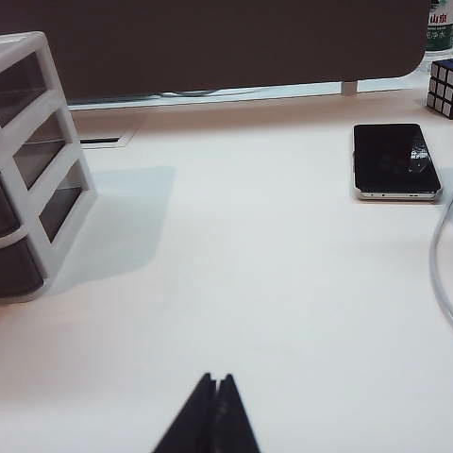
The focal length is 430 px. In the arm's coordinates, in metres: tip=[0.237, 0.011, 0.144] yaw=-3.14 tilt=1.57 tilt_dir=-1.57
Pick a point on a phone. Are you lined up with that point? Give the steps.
Phone: pixel (394, 160)
Where the gripper would land if lowered straight down: below the picture
Offset right in the picture ≈ 0.132 m
Offset up in the picture ≈ 0.344 m
Picture right, in the arm's axes = (cos(yaw), sin(yaw)) = (cos(-3.14), sin(-3.14)) = (-1.000, -0.002)
Picture up, in the arm's axes = (-sin(yaw), cos(yaw)) = (0.002, -1.000)
Move = offset right · picture right + offset up · picture up = 0.132 · (-1.000, -0.002) + 0.344 · (0.002, -1.000) = (-0.131, -0.344) m
Goal = tip + move = (0.237, 0.011) + (-0.131, -0.344) = (0.106, -0.333) m
Length of the move = √((-0.131)² + (-0.344)²) = 0.368 m
Lined up (within 0.02 m)? 0.368 ≥ 0.02, so no
